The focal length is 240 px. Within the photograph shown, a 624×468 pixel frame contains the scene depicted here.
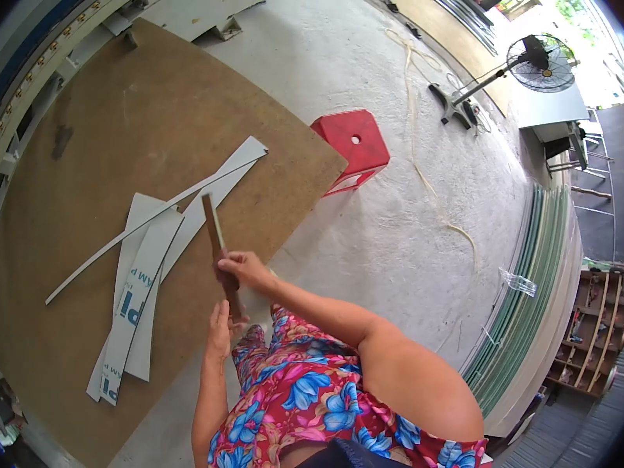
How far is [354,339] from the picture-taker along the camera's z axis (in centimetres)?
37.4

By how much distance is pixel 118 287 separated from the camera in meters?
0.499

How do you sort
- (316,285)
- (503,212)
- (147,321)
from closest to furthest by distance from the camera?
1. (147,321)
2. (316,285)
3. (503,212)

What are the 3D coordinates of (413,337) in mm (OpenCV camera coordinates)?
(644, 651, 1329)

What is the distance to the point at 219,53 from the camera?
1031 millimetres

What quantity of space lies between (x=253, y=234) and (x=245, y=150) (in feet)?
0.749

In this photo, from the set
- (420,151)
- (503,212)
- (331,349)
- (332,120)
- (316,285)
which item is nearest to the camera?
(331,349)

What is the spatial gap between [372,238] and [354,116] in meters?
0.695

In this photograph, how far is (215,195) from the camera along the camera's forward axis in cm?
59.2

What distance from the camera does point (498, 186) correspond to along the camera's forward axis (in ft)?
4.963

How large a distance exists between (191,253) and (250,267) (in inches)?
10.23

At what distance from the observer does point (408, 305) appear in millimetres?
1330

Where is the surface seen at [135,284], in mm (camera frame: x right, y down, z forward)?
(-476, 137, 512)

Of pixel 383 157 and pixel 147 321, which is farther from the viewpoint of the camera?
pixel 383 157

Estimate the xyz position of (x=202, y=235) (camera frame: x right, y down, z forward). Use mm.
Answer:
(-293, 3, 600)

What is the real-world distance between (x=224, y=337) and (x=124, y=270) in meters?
0.383

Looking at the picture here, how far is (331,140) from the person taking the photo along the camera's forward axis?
830 millimetres

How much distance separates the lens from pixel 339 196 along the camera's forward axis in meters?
1.242

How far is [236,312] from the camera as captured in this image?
43.7 centimetres

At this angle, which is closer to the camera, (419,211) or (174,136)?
(174,136)

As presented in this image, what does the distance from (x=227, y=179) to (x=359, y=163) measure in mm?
484

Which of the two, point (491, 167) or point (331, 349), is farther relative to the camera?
point (491, 167)

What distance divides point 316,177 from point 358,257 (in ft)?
2.270
